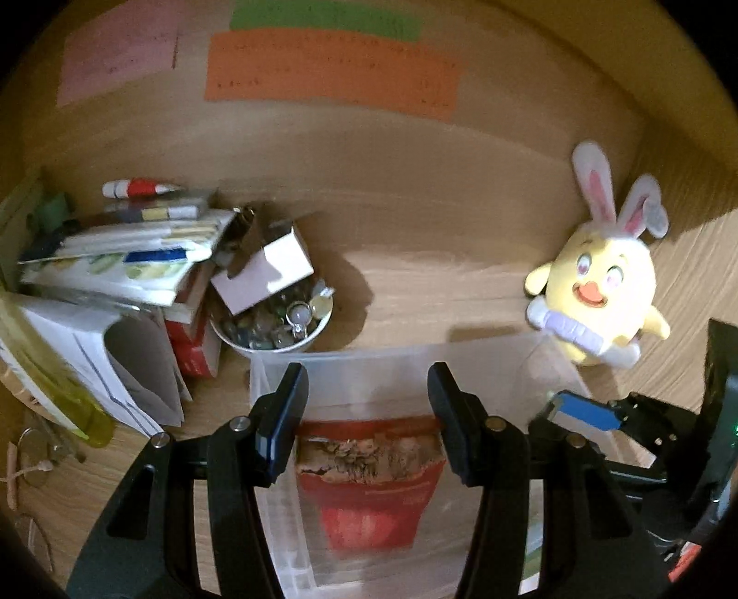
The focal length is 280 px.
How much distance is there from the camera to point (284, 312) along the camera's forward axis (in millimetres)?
219

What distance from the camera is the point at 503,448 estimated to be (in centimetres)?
6.1

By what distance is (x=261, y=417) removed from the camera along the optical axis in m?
0.078

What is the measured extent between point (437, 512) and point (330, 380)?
0.136 m

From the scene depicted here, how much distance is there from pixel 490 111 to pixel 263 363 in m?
0.280

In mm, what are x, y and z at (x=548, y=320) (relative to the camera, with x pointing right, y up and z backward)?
(210, -27, -284)

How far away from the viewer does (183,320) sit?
16.2 cm

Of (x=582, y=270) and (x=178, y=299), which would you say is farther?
(x=582, y=270)

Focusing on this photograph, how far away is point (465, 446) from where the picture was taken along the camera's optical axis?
6.8 cm

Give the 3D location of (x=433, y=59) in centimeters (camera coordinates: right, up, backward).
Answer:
(5.3, 19.5, -16.6)

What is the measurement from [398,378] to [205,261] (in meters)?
0.166

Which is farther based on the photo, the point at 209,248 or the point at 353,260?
the point at 353,260

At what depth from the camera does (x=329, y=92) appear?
0.177 metres

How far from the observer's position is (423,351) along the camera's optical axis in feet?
0.637

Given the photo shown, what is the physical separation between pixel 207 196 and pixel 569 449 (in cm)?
26.5

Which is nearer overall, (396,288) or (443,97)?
(443,97)

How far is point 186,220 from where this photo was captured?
0.159 m

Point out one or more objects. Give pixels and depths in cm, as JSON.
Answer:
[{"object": "small cardboard box", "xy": [263, 272], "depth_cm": 19.1}, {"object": "red packet", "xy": [369, 498], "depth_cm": 8.2}]
